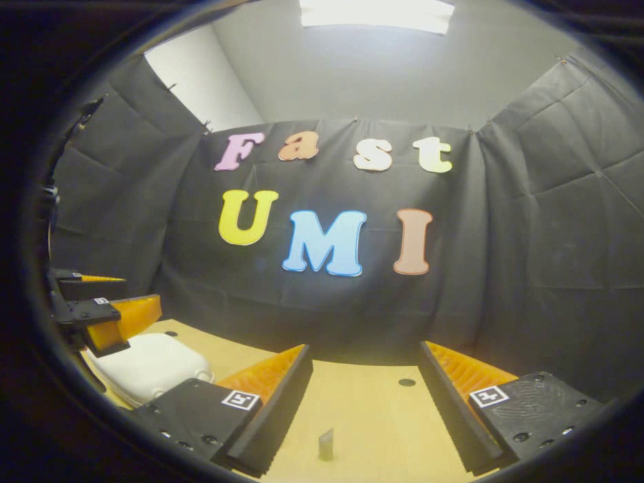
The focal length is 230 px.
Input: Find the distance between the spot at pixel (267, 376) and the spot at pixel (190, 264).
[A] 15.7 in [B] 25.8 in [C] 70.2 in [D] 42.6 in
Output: [D] 42.6 in
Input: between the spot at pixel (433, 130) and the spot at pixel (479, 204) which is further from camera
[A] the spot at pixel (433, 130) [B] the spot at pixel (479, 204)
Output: [A] the spot at pixel (433, 130)
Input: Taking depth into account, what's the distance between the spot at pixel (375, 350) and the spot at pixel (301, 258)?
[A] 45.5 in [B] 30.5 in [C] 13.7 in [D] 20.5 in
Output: [D] 20.5 in
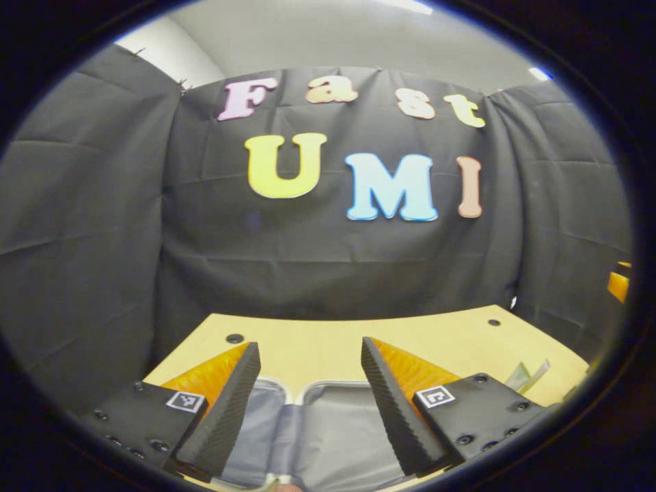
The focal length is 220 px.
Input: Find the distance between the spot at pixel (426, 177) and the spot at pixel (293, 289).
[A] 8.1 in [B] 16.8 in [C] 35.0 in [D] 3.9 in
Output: [C] 35.0 in
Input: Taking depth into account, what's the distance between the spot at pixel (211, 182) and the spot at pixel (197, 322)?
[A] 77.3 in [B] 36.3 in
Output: [B] 36.3 in
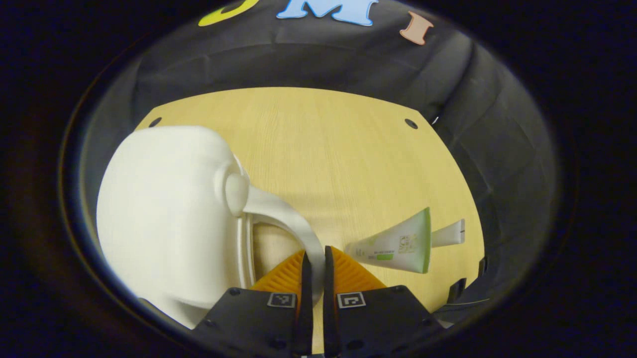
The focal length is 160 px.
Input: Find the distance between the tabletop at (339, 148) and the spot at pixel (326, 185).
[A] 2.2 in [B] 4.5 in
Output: [B] 4.5 in
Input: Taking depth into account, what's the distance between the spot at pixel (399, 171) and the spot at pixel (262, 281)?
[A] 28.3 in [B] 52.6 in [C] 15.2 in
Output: [C] 15.2 in
